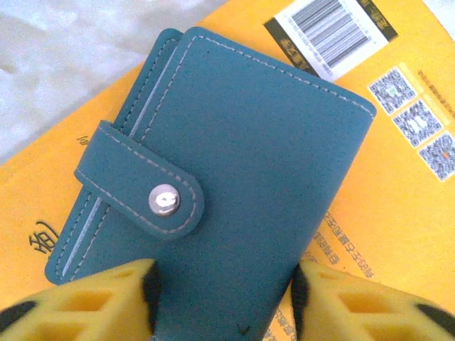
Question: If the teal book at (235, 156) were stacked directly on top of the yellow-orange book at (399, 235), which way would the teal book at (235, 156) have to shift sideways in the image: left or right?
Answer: right

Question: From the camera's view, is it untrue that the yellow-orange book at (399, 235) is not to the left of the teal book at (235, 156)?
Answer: no

